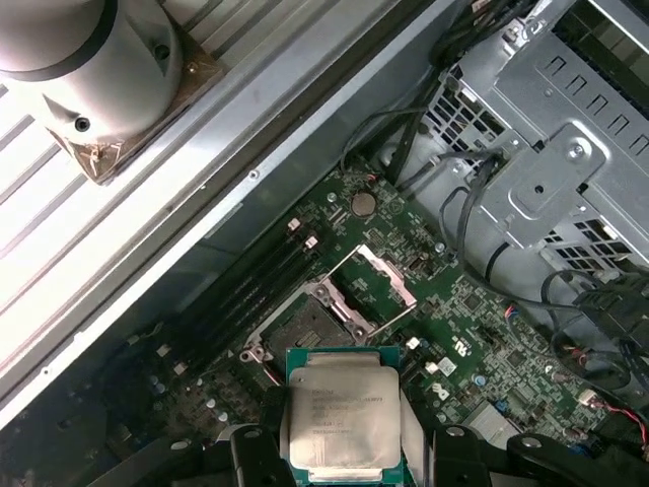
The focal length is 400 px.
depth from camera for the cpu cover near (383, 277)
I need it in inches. 13.4 in.
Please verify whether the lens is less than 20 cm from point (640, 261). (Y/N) N.
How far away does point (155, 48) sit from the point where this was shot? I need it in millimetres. 348 mm.
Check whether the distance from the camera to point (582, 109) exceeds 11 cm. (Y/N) Y.
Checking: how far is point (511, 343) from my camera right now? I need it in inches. 13.2 in.
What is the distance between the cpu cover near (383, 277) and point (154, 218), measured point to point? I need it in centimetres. 21.6 cm.
